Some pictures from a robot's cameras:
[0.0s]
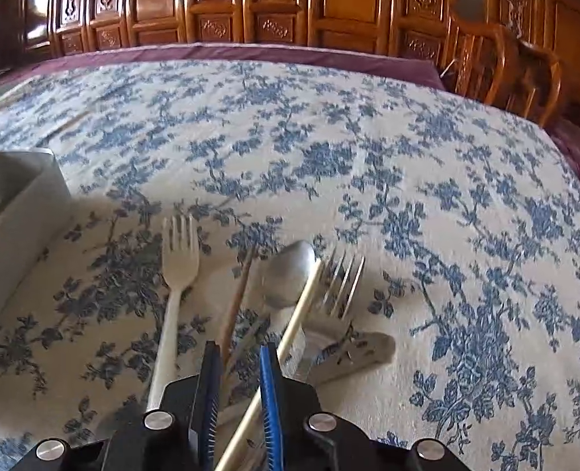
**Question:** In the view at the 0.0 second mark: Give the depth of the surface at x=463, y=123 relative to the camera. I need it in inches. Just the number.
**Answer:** 16.3

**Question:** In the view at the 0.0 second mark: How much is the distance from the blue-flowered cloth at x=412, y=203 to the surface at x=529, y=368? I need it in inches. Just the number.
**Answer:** 6.3

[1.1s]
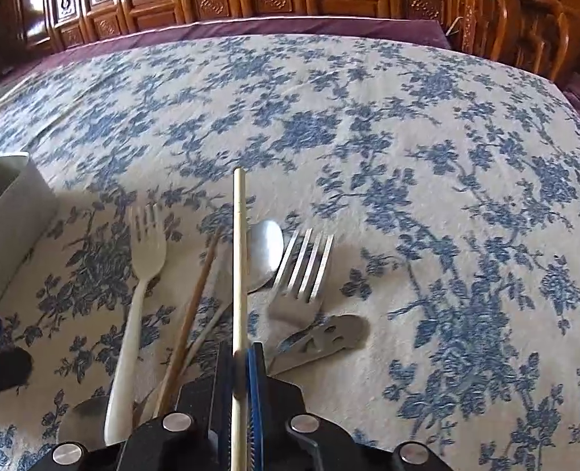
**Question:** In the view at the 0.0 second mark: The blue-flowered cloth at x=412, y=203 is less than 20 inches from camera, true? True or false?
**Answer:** true

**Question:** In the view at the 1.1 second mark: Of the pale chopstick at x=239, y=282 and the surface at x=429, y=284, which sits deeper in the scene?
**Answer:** surface at x=429, y=284

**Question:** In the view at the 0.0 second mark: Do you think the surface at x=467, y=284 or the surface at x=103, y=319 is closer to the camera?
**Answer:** surface at x=103, y=319

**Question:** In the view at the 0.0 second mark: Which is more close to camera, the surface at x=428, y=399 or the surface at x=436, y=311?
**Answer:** surface at x=428, y=399

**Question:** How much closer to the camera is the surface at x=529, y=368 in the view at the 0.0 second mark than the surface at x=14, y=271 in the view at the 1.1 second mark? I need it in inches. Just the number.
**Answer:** 1.3

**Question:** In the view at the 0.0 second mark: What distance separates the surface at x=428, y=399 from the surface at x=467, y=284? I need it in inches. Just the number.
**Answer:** 3.6

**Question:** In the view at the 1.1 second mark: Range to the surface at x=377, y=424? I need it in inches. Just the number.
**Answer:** 5.5

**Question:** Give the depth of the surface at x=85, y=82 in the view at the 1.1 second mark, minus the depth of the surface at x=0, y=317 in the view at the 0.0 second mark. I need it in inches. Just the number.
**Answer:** 11.3

